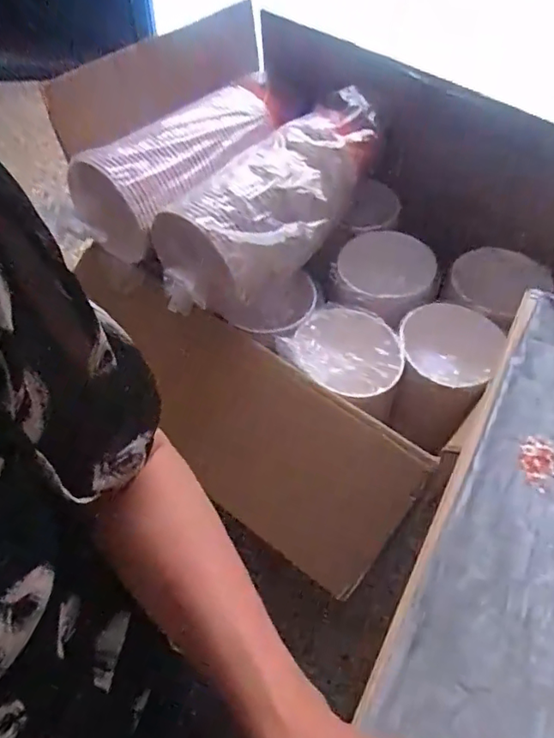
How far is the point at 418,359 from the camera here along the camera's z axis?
0.818 meters

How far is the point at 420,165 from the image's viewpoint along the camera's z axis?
96.5 centimetres

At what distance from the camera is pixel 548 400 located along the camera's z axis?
0.519m

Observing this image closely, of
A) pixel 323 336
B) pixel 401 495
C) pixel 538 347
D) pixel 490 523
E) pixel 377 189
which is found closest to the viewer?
pixel 490 523

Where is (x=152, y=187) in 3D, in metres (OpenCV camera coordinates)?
(-0.177, -0.257, 0.773)

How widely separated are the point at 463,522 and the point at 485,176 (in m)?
0.709

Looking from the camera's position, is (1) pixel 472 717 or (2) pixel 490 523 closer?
(1) pixel 472 717

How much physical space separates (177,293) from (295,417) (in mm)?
239

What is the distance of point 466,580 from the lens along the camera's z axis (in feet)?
1.403

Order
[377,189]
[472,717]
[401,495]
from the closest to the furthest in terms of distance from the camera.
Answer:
[472,717], [401,495], [377,189]

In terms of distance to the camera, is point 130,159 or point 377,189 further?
point 377,189

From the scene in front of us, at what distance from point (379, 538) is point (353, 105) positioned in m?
0.643

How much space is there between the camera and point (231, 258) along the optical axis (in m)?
0.724

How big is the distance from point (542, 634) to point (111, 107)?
0.852m

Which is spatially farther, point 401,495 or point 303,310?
point 303,310

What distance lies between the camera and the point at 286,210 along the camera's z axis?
78.8 centimetres

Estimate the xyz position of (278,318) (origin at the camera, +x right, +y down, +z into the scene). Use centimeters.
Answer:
(0.2, -8.0, 86.3)

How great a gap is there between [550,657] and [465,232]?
828 millimetres

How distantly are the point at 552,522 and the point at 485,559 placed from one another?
0.239ft

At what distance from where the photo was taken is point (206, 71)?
2.912 ft

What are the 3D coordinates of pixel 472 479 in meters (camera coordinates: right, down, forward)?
(0.169, 0.096, 0.472)

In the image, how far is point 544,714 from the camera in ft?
1.238

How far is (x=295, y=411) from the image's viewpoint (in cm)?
77.7
